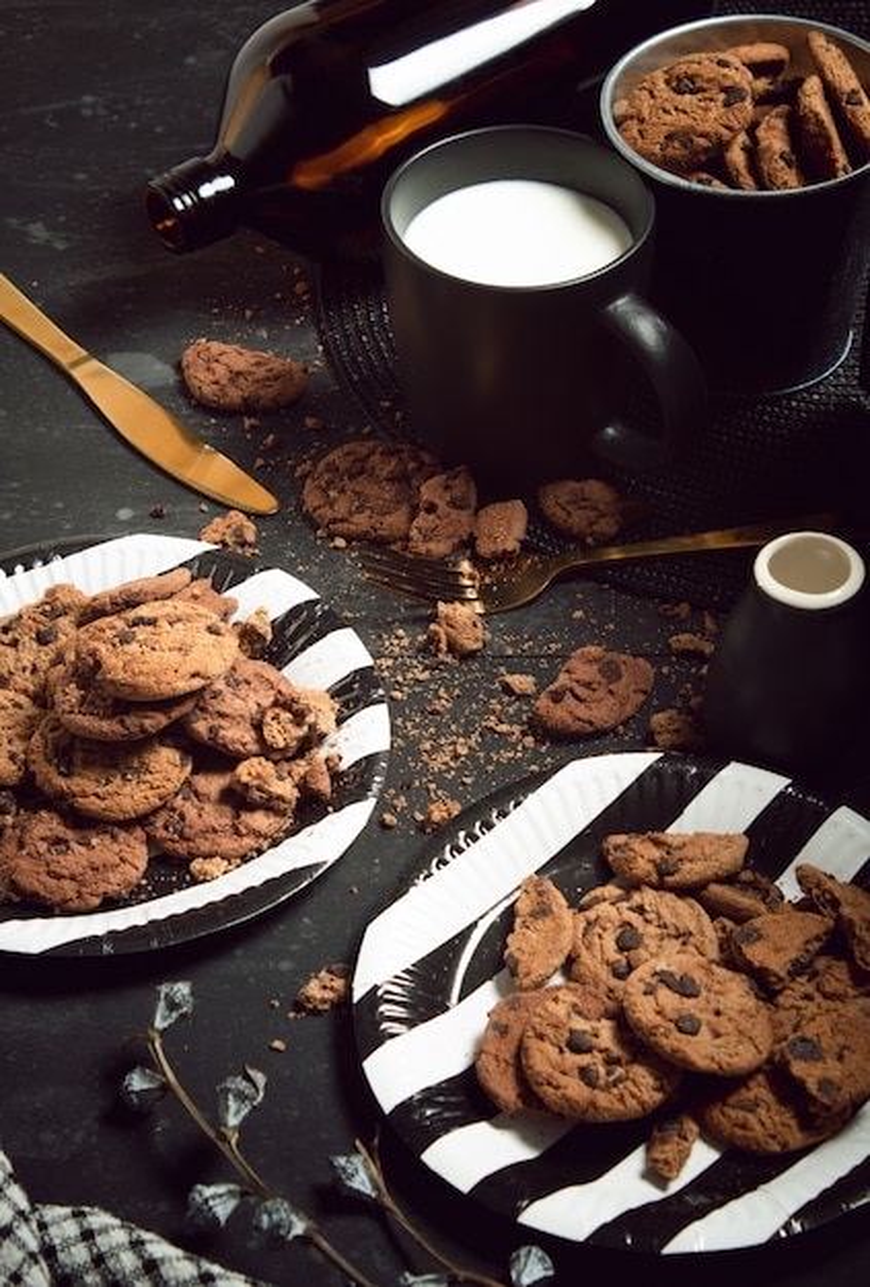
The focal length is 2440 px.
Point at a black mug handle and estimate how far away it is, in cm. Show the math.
Location: (665, 383)
Edge pixels: (650, 305), (659, 467)
Apparent size = sqrt((659 - 650)^2 + (467 - 305)^2) = 162 px
Real size ≈ 5.1 cm
Distance from the camera = focal length * real size / apparent size = 2440 * 5.1 / 162 = 76.8 cm
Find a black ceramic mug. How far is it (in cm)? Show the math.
Location: (523, 315)
Edge pixels: (465, 134), (589, 471)
Apparent size = sqrt((589 - 465)^2 + (471 - 134)^2) = 359 px
Real size ≈ 11.7 cm
Distance from the camera = focal length * real size / apparent size = 2440 * 11.7 / 359 = 79.5 cm
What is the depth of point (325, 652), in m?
0.770
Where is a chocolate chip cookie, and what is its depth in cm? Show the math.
Location: (157, 650)
Edge pixels: (77, 654), (237, 644)
Apparent size = sqrt((237 - 77)^2 + (654 - 644)^2) = 160 px
Real size ≈ 4.8 cm
Distance from the camera = focal length * real size / apparent size = 2440 * 4.8 / 160 = 73.2 cm
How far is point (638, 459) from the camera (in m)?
0.801
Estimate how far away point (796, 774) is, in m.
0.749
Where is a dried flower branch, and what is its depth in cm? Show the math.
Location: (258, 1189)
Edge pixels: (130, 1041), (541, 1283)
Apparent size = sqrt((541 - 130)^2 + (1283 - 1041)^2) = 477 px
Real size ≈ 13.0 cm
Distance from the camera = focal length * real size / apparent size = 2440 * 13.0 / 477 = 66.5 cm
